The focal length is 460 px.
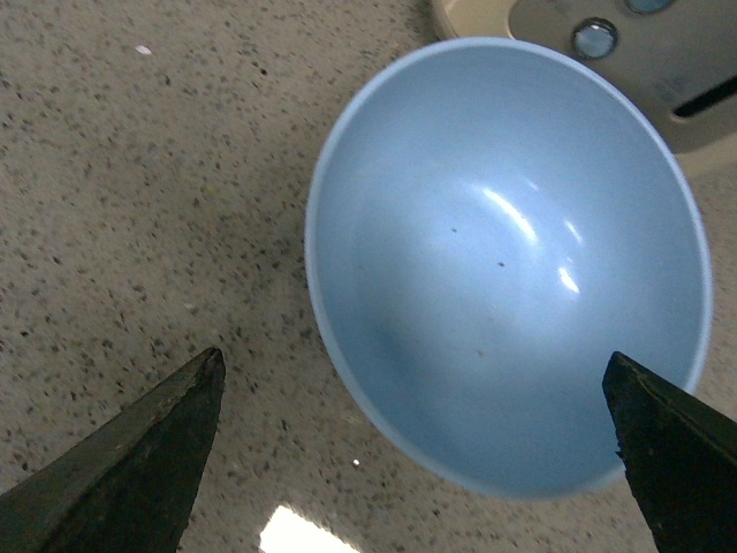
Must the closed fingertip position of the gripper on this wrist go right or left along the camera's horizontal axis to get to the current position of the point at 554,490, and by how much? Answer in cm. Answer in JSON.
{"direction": "right", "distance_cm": 4.0}

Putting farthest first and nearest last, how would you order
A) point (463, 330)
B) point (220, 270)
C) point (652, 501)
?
1. point (463, 330)
2. point (220, 270)
3. point (652, 501)

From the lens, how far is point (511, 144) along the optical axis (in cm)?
16.9

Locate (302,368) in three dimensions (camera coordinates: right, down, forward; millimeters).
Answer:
(-22, 29, 156)

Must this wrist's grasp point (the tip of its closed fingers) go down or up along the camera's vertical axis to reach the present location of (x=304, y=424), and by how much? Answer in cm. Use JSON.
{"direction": "down", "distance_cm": 2.9}

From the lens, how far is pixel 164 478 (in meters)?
0.077

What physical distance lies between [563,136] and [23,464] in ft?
0.648

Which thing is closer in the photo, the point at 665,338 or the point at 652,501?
the point at 652,501

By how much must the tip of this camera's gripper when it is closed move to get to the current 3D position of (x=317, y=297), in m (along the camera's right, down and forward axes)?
(-0.022, -0.015, 0.003)

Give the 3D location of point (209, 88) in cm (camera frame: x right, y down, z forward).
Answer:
(-5.8, -7.1, 16.6)

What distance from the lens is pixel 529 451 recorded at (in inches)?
5.45

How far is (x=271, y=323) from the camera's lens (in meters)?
0.156

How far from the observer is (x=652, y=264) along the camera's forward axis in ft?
0.532

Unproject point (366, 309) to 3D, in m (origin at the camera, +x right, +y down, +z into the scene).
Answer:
(0.000, 0.009, 0.160)

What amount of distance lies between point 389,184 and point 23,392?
0.422ft

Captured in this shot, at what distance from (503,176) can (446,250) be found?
0.036 metres

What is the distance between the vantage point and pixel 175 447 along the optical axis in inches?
3.13

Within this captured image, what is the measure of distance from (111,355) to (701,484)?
0.148 meters

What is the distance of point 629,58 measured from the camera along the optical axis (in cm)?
14.4

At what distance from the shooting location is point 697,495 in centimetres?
7.6

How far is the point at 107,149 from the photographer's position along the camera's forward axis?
0.497 feet

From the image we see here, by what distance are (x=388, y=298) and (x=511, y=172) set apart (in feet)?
0.227

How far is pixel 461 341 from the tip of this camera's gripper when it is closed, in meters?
0.077

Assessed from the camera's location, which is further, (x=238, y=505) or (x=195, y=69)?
(x=195, y=69)

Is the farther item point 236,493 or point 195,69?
point 195,69

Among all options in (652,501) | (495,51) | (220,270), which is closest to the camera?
(652,501)

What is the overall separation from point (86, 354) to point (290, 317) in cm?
6.3
